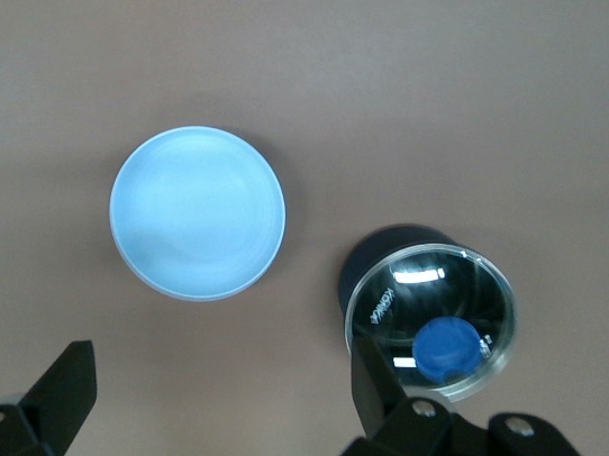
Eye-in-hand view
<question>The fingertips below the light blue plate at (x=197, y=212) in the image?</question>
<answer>yes</answer>
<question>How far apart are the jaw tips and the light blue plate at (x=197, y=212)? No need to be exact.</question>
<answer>353 millimeters</answer>
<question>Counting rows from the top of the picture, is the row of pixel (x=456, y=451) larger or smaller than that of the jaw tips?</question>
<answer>larger</answer>
